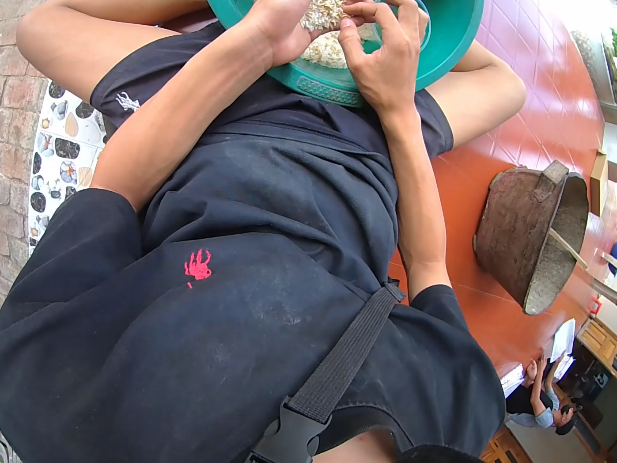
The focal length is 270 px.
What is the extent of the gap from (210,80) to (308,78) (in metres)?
0.10

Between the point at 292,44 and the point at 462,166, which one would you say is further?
the point at 462,166

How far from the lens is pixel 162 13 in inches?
9.70

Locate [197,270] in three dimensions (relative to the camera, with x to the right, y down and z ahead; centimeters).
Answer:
(-8.2, 2.9, 18.8)

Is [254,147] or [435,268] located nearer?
[254,147]

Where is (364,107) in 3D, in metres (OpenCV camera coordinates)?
(0.067, -0.140, 0.283)

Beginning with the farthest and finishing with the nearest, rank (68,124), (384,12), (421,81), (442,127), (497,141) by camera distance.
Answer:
(497,141) → (68,124) → (442,127) → (421,81) → (384,12)

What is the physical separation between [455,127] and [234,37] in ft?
1.06

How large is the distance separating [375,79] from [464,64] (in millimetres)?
257

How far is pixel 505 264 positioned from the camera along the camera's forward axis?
48.5 cm

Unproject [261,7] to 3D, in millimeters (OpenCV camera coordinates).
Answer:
(-32, -179, 160)

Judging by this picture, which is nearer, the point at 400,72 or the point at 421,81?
the point at 400,72

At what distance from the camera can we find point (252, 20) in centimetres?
16.5

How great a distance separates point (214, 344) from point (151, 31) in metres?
0.36

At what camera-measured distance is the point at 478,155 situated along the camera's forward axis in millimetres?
513

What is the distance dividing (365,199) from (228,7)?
0.755ft

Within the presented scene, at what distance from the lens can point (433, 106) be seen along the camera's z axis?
12.67 inches

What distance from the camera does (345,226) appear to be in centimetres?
27.0

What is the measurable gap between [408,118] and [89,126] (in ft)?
2.02

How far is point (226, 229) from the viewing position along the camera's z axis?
21.8cm

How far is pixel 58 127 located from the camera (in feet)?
1.26

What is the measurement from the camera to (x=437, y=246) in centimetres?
34.4

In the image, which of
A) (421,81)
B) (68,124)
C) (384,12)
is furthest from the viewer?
(68,124)
